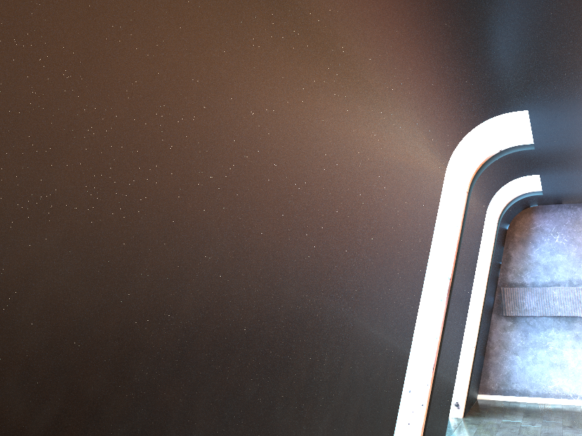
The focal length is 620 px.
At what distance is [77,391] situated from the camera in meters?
1.47

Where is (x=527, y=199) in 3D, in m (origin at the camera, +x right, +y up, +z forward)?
(3.59, 0.28, 9.46)

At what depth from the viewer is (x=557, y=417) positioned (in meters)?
9.14

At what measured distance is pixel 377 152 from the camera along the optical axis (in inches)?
124

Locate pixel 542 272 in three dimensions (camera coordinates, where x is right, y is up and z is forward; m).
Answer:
(4.12, -0.87, 10.40)

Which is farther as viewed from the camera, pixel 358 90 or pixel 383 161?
pixel 383 161

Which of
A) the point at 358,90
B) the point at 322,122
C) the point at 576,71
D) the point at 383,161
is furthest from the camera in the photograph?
the point at 576,71

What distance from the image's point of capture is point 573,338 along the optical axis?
33.3 ft

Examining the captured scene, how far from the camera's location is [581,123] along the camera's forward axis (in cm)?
506

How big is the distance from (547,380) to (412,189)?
759cm

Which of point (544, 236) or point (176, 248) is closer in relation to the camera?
point (176, 248)

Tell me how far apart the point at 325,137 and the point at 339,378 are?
1.40 m

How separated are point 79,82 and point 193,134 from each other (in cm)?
44

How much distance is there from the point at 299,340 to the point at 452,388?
5.29 metres

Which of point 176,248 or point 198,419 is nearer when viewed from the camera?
point 176,248

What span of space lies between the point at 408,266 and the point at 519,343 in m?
7.06

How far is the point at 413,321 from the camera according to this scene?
4.75 metres

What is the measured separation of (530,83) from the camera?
403cm

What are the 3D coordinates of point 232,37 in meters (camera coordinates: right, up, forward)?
(-0.17, 0.51, 1.69)

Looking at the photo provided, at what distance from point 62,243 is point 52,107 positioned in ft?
0.96

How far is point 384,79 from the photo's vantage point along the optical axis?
9.73ft

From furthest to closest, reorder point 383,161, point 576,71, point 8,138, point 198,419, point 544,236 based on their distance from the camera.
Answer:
point 544,236 → point 576,71 → point 383,161 → point 198,419 → point 8,138

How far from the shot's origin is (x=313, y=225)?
256 centimetres
